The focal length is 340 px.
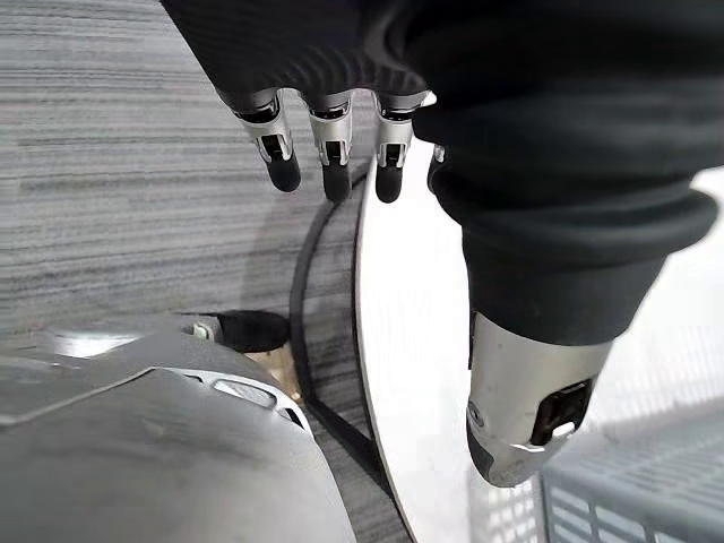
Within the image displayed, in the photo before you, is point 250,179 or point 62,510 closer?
point 62,510

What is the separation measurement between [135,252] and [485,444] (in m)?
0.58

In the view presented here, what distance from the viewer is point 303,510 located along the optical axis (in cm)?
11.8

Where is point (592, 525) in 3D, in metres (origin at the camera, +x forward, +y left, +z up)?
(0.225, -0.145, -0.161)

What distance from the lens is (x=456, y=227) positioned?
0.27 meters

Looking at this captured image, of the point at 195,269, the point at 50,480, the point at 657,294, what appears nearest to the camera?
the point at 50,480

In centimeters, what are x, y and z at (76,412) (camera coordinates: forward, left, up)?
(12.7, 11.0, -4.8)

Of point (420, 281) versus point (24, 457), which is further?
point (420, 281)

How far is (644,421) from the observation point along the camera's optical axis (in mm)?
306

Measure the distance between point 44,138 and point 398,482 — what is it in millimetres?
664

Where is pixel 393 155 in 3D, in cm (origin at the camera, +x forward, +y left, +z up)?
(17.0, -1.0, 6.3)

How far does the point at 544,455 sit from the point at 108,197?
635 millimetres

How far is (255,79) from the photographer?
9.6 cm

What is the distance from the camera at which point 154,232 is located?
1.716 feet

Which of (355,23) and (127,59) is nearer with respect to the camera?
(355,23)

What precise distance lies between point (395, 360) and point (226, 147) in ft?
1.66

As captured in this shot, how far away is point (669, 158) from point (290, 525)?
13.2 cm

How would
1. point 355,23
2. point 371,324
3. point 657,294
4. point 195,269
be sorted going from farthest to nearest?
point 195,269 > point 657,294 > point 371,324 > point 355,23

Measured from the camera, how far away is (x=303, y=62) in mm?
86

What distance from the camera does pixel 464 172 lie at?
0.07m

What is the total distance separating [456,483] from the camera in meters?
0.24

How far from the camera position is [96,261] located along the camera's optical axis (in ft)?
1.63

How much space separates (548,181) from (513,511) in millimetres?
280
